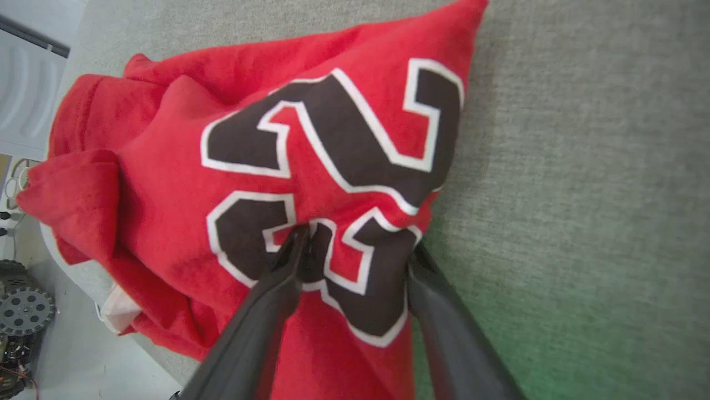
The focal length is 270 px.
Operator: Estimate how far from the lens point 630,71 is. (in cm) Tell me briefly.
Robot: Roughly 7.1 centimetres from the viewpoint.
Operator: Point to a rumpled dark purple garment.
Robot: The camera can't see the rumpled dark purple garment from here.
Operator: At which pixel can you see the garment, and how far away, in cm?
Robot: 167,167, 10.1 centimetres
